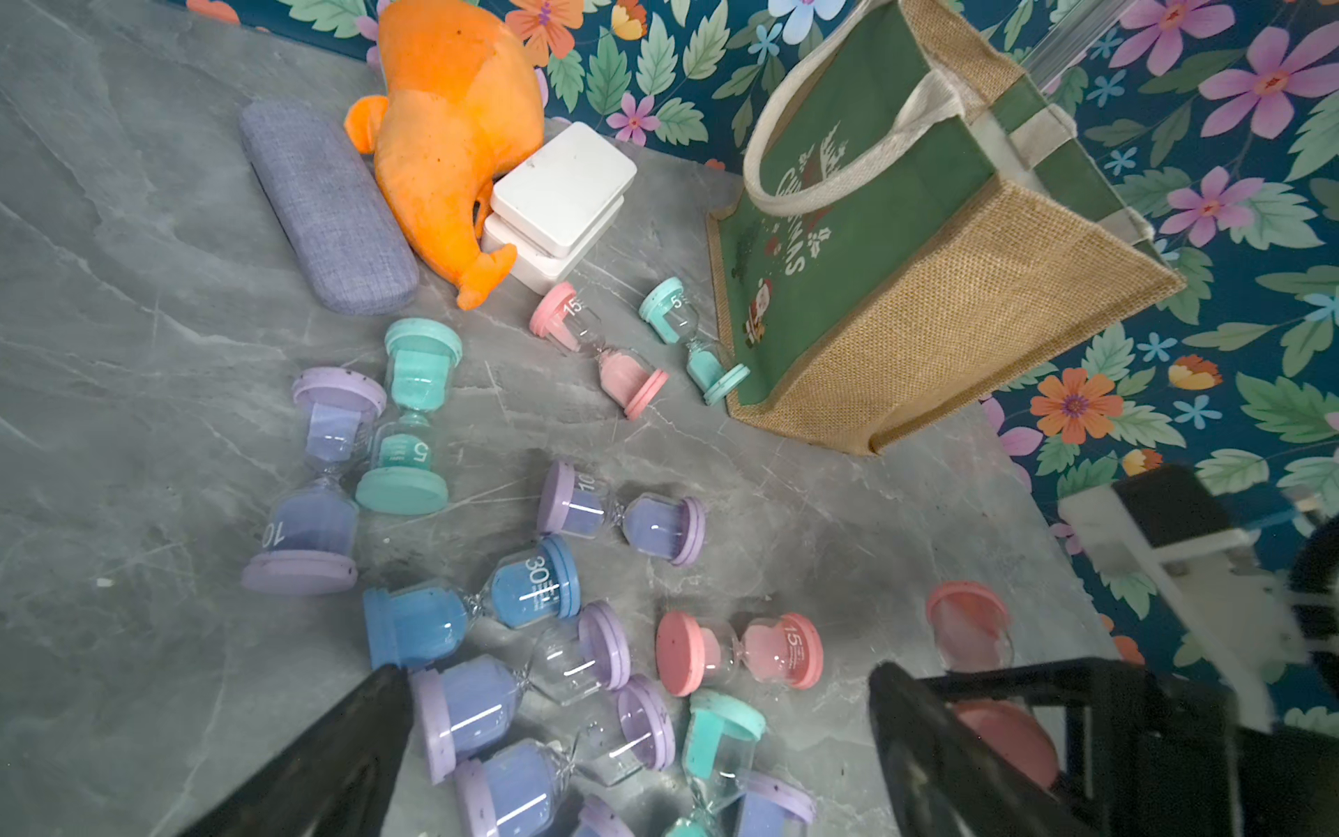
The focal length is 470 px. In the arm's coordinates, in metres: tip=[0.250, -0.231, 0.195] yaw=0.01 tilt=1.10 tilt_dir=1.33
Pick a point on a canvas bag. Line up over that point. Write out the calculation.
Canvas bag: pixel (943, 291)
Going straight down, the gripper lands at: (497, 718)
Error right in the picture ≈ 0.215 m
Error up in the picture ≈ 0.216 m
Picture right, in the arm's axes = (cos(yaw), sin(yaw)) = (cos(0.01), sin(0.01)) = (1.000, 0.010)
Picture up, in the arm's axes = (-sin(yaw), cos(yaw)) = (-0.010, 1.000)
Move = error right · picture right + error up · picture up = 0.215 · (1.000, 0.010) + 0.216 · (-0.010, 1.000) = (0.213, 0.218) m
New position = tip + move = (0.250, -0.231) + (0.213, 0.218) = (0.463, -0.013) m
Distance to move = √(0.213² + 0.218²) = 0.305 m
Lined up before moving (within 0.02 m)? 0.305 ≥ 0.02, so no
